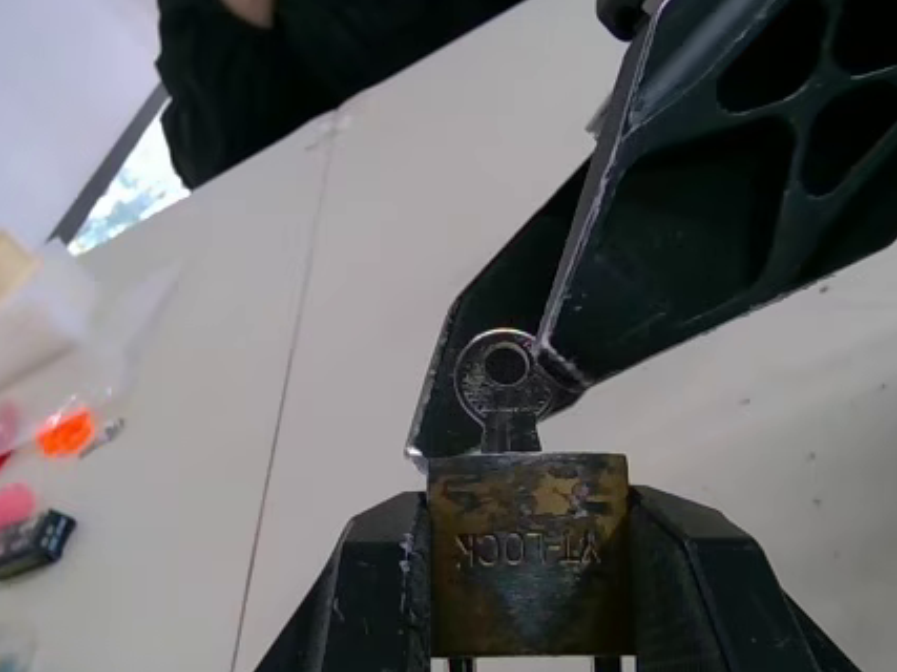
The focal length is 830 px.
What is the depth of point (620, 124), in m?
0.078
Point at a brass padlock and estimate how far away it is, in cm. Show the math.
Position in the image: (528, 523)
Opposite edges: (528, 453), (531, 653)
Size in pixels = sqrt((531 - 528)**2 + (653 - 453)**2) = 200 px
Physical size ~ 2.2 cm
Distance = focal length * physical size / size in pixels = 830 * 2.2 / 200 = 9.1 cm
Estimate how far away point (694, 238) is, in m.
0.085
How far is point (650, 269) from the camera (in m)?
0.088
